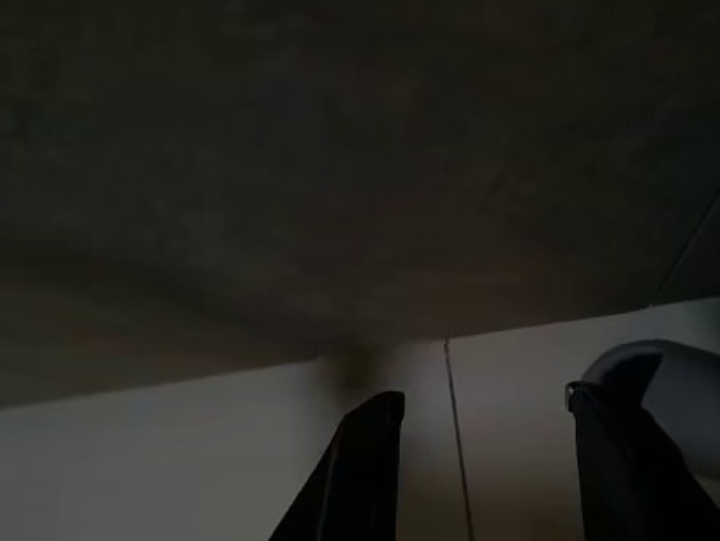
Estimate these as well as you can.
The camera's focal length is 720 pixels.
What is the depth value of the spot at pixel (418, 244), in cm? 42.9
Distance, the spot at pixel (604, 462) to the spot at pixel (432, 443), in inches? 24.0
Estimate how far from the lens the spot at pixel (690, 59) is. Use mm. 264
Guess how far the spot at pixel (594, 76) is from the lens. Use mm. 272
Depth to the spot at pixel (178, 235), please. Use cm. 38.8
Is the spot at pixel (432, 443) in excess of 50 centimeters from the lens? yes
